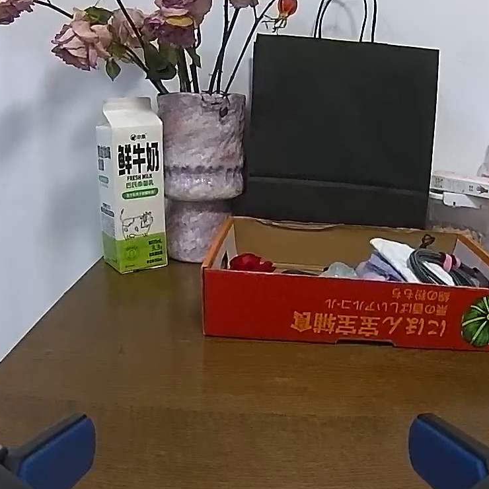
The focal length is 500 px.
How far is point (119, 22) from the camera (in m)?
0.615
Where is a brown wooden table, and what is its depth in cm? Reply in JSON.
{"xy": [269, 398], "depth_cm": 39.3}
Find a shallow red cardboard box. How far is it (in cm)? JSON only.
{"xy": [361, 316], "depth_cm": 46.8}
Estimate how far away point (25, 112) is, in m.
0.742
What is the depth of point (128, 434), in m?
0.343
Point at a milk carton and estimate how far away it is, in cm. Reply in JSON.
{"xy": [130, 187], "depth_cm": 62.1}
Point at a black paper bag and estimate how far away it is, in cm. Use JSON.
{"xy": [341, 134], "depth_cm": 63.5}
